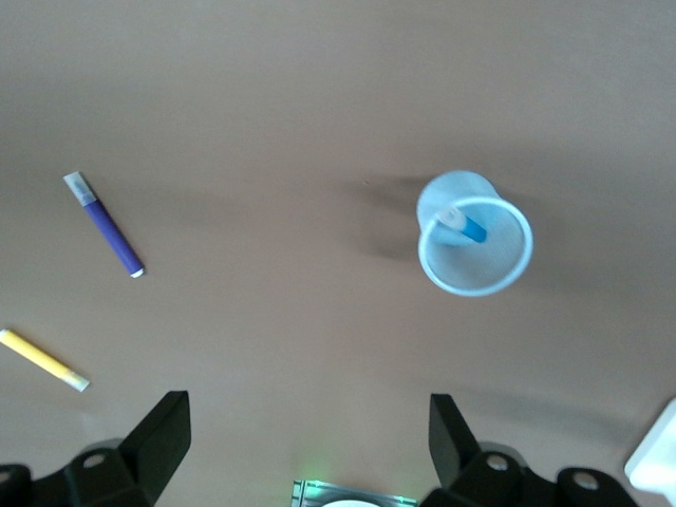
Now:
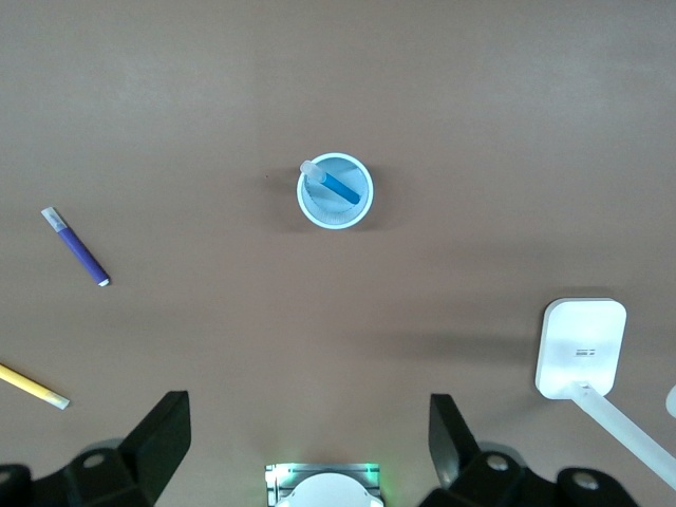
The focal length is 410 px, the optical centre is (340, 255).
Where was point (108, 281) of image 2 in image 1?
[142, 272]
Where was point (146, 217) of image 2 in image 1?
[197, 204]
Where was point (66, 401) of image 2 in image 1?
[85, 383]
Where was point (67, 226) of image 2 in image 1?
[96, 199]
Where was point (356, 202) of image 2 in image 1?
[481, 240]
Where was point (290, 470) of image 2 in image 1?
[319, 486]
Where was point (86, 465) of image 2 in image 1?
on the gripper
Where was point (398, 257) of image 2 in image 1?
[510, 309]
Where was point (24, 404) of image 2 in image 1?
[41, 375]
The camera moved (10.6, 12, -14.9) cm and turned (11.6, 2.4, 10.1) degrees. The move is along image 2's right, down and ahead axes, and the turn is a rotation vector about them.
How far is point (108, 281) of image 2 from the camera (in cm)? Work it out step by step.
In image 1: (142, 272)
Lens distortion: small
Corrected for the turn = (142, 272) rotated by (-11.6, -2.4, -10.1) degrees = (126, 397)
Shift in y = 397 − 281 = 116 px
Pixels from centre = 397 − 255 = 142 px
Depth = (focal length × move down − pixels from centre × move ahead) / shift = (410 × 12 − 142 × (-14.9)) / 116 = (4920 − (-2115.8)) / 116 = 7035.8 / 116 = 60.7 cm
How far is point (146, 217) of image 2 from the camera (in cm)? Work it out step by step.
In image 1: (197, 204)
Lens distortion: small
Corrected for the turn = (197, 204) rotated by (-11.6, -2.4, -10.1) degrees = (178, 315)
Shift in y = 315 − 217 = 98 px
Pixels from centre = 315 − 255 = 60 px
Depth = (focal length × move down − pixels from centre × move ahead) / shift = (410 × 12 − 60 × (-14.9)) / 98 = (4920 − (-894)) / 98 = 5814 / 98 = 59.3 cm
